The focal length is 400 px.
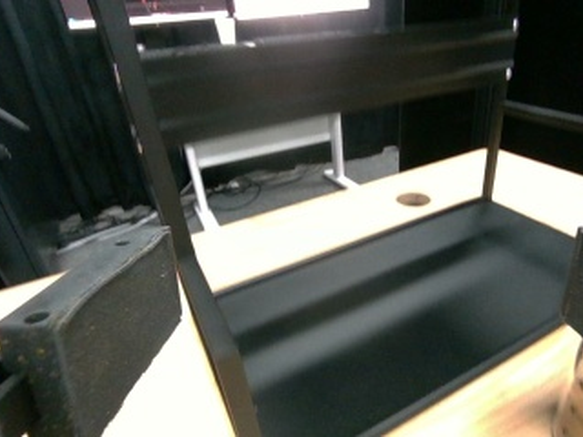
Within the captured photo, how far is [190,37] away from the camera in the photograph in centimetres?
188.1

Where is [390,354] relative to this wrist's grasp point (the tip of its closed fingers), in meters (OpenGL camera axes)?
(0.045, -0.082, -0.144)

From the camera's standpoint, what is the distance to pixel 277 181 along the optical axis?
2.283 metres

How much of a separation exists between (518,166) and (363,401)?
1.408 ft

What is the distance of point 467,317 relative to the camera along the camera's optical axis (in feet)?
0.903

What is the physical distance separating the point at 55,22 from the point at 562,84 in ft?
6.525

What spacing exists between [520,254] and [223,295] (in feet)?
0.846

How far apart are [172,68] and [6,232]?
138.2 centimetres

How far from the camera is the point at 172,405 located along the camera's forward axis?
0.251 m

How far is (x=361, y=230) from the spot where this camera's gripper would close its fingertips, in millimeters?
303

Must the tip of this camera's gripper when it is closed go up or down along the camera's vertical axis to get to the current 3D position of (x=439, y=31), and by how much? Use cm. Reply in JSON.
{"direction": "up", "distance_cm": 16.4}

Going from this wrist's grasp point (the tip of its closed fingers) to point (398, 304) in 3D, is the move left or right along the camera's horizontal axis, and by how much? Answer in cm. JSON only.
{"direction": "right", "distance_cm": 6.1}

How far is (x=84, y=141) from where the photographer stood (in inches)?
79.54

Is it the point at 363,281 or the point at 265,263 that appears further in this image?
the point at 265,263

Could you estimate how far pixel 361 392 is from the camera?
0.235 metres

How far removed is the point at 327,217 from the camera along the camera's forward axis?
0.442 m

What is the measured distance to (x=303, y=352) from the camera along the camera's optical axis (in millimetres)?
266

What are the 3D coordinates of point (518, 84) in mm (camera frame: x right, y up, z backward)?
(756, 447, -1247)

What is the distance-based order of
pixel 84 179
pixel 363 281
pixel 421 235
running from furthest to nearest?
1. pixel 84 179
2. pixel 421 235
3. pixel 363 281

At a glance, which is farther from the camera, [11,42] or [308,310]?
[11,42]

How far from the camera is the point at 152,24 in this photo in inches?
69.09

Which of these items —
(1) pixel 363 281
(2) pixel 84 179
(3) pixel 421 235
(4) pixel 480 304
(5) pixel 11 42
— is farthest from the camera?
(2) pixel 84 179

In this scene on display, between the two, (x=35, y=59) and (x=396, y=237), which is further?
(x=35, y=59)

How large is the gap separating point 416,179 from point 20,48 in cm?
190.9

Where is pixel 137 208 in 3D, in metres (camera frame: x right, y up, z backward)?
(-0.812, 0.053, -2.192)

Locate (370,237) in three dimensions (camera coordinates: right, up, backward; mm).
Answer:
(75, -18, -369)

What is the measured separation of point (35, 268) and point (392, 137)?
1991mm
